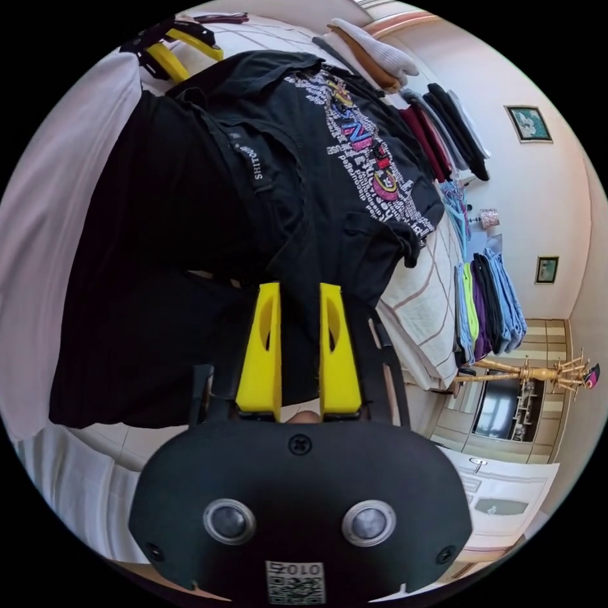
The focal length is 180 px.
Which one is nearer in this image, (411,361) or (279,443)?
(279,443)

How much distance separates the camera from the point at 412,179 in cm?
32.8

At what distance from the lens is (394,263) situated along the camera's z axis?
271 millimetres

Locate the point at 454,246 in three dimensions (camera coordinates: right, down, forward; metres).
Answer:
(0.729, -0.285, 0.673)

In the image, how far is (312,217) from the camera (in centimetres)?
19.3

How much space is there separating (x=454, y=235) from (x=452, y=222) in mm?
100

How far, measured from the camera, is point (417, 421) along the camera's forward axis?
80.87 inches

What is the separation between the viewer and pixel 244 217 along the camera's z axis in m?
0.173

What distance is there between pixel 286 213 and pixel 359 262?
107 millimetres

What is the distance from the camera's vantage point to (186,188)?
0.421 ft

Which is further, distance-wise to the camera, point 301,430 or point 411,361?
point 411,361

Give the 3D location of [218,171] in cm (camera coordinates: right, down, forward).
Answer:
(-8.4, -13.1, 13.8)

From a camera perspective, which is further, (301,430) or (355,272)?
(355,272)

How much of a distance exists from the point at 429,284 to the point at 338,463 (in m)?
0.474

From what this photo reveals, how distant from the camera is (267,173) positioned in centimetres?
16.3

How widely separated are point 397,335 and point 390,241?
35.5 centimetres

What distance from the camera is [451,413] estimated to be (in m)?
2.371

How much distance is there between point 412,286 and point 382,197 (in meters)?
0.209

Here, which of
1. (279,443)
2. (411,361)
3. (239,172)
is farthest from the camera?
(411,361)

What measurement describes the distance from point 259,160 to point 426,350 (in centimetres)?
64.7

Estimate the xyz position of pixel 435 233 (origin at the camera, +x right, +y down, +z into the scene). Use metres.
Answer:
(0.397, -0.216, 0.439)

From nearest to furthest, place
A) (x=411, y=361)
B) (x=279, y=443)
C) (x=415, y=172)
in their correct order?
(x=279, y=443) < (x=415, y=172) < (x=411, y=361)

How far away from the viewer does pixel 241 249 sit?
19.4cm
